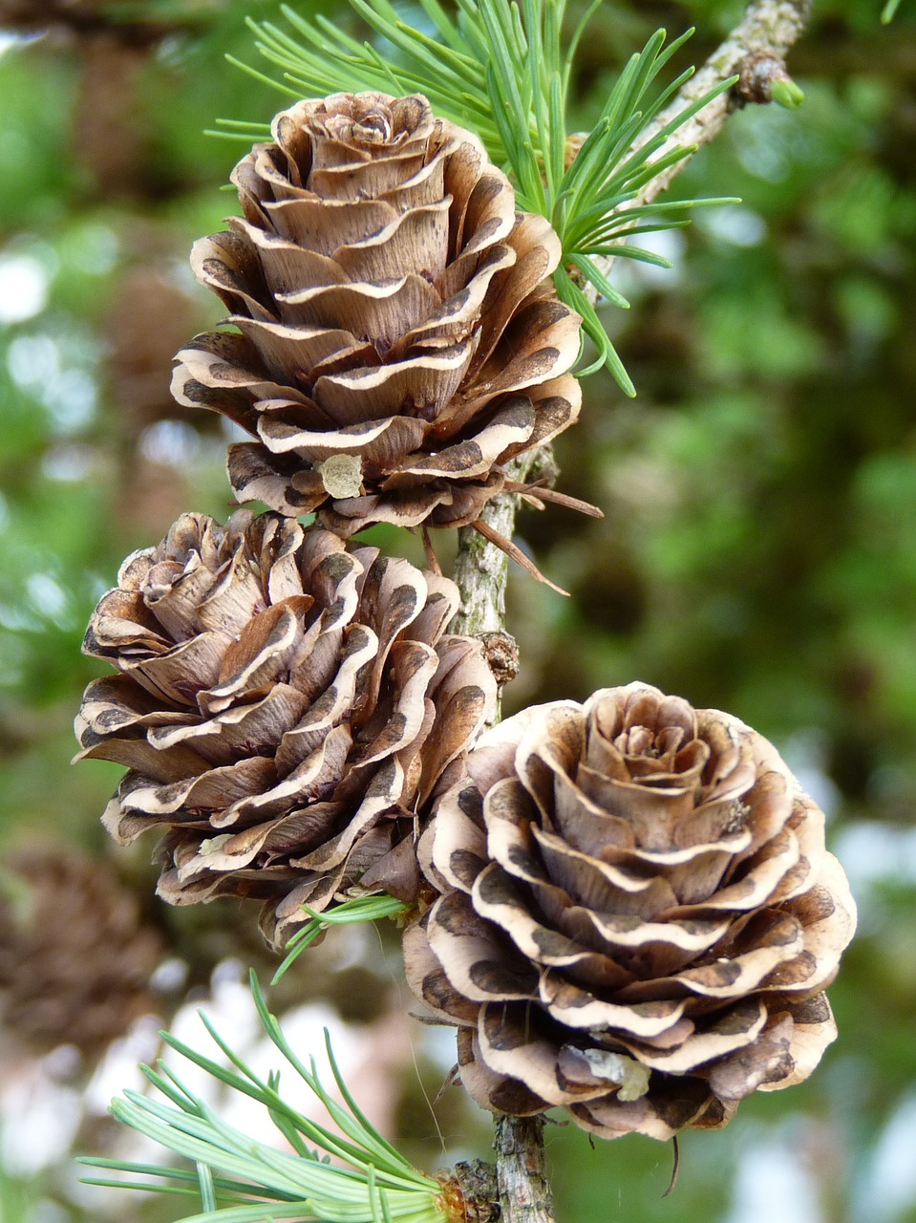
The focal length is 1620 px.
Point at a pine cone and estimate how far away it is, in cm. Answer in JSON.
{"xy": [630, 915], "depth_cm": 9.8}
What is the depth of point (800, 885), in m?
0.100
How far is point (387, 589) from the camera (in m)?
0.112
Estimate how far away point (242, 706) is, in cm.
10.5
